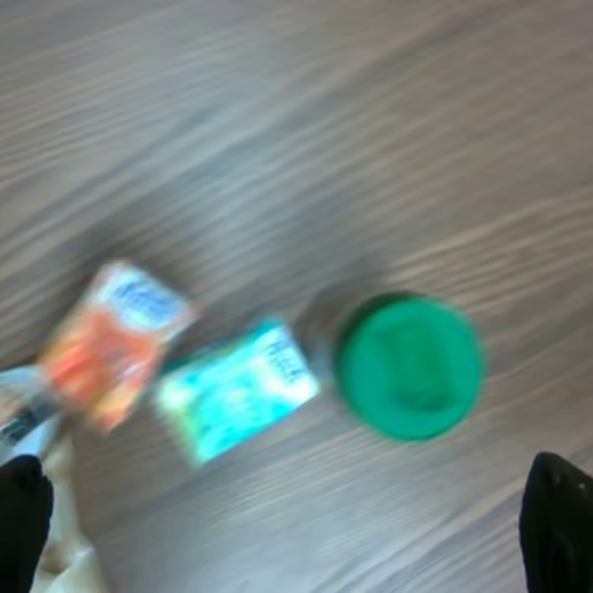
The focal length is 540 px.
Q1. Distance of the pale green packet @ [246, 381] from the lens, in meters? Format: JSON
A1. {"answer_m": 0.279}

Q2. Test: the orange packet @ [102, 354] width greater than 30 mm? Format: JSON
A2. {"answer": true}

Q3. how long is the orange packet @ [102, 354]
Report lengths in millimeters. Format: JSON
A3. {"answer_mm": 78}

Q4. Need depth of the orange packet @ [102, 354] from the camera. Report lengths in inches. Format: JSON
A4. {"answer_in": 10.6}

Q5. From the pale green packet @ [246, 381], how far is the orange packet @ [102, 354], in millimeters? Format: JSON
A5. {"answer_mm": 74}

